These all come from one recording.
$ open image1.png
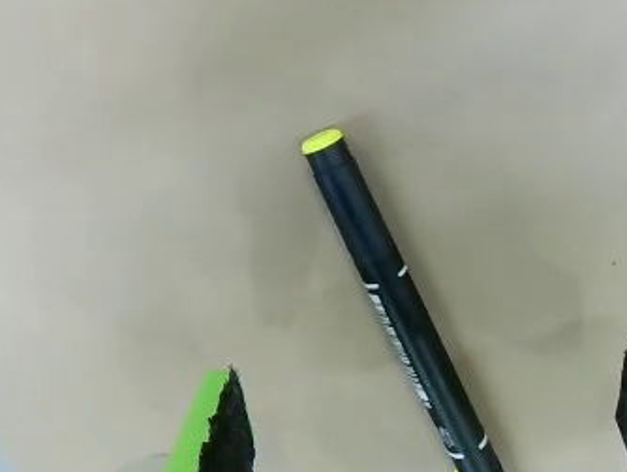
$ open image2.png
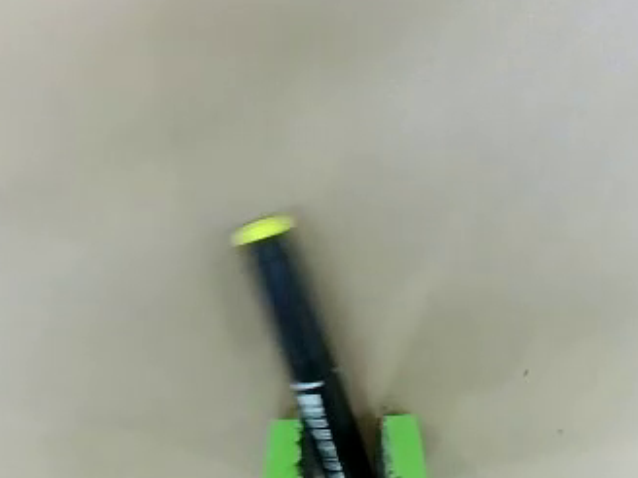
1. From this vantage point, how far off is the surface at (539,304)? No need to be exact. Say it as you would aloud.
Six inches
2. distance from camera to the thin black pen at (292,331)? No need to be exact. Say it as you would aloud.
Six inches
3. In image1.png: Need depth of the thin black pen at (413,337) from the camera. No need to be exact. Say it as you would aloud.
Six inches
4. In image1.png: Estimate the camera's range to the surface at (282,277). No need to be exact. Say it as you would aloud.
Seven inches
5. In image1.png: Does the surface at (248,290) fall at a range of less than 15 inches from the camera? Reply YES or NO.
YES
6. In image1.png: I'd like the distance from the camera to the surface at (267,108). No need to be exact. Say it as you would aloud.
Six inches
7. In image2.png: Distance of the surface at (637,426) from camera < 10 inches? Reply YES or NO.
YES
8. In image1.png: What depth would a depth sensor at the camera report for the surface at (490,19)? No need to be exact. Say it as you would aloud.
Five inches
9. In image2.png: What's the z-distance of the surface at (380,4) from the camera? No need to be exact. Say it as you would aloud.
Five inches
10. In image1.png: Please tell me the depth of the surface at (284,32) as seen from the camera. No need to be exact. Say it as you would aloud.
Six inches
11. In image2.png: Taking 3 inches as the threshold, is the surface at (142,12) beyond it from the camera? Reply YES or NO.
YES
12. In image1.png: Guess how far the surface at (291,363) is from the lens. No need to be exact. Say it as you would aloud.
Seven inches
